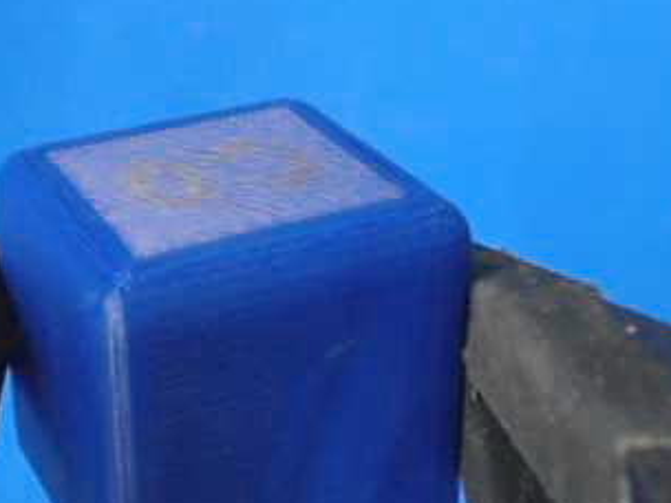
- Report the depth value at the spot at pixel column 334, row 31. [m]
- The spot at pixel column 334, row 31 lies at roughly 0.315 m from the camera.
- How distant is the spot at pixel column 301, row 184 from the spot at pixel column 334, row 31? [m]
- The distance of the spot at pixel column 334, row 31 from the spot at pixel column 301, row 184 is about 0.180 m.
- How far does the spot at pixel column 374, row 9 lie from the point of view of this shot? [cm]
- The distance from the camera to the spot at pixel column 374, row 9 is 31.7 cm.
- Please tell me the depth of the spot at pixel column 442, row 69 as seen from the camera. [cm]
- In this image, the depth of the spot at pixel column 442, row 69 is roughly 31.6 cm.
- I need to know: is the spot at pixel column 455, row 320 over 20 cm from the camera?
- No.
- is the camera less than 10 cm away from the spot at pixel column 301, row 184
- No.
